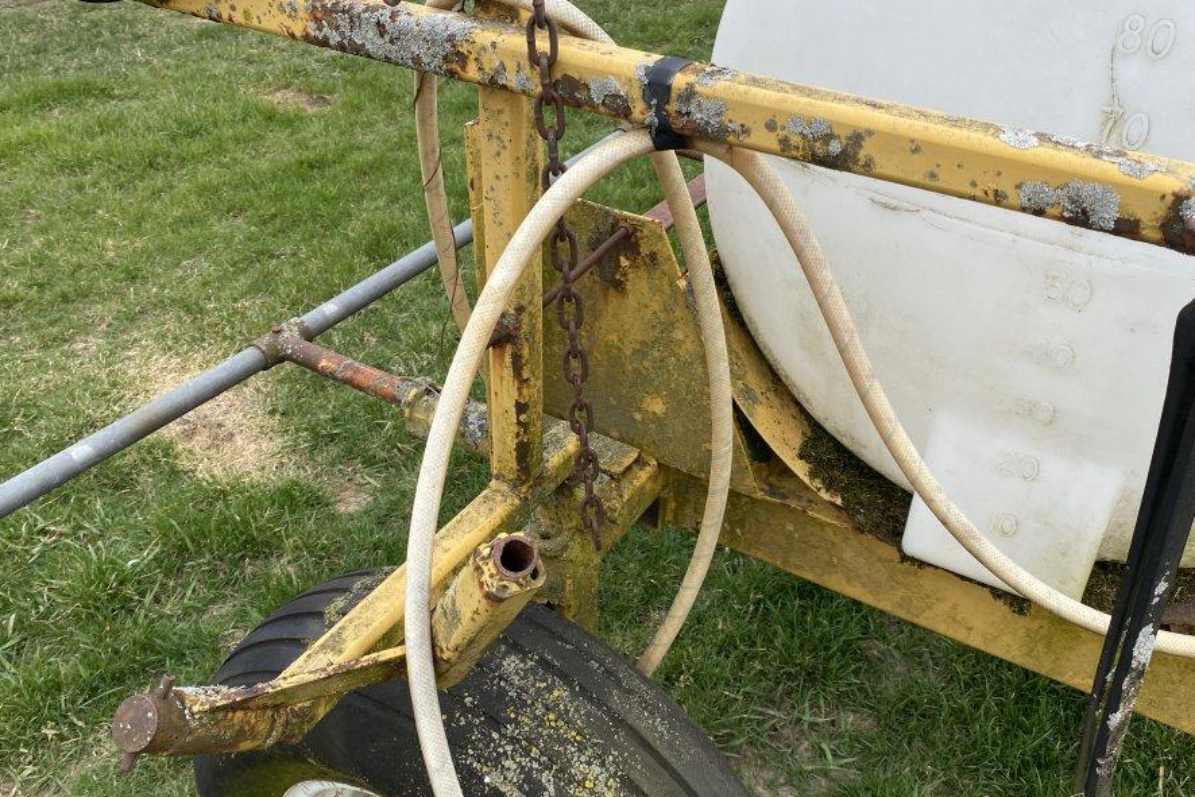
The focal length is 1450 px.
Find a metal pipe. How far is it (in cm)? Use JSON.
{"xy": [345, 370], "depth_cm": 180.1}
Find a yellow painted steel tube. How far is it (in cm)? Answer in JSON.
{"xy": [724, 100], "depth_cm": 108.2}
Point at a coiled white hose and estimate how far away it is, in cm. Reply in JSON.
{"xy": [687, 231], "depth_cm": 130.2}
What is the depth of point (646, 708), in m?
1.404
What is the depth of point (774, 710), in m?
2.117
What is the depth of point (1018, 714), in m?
2.054
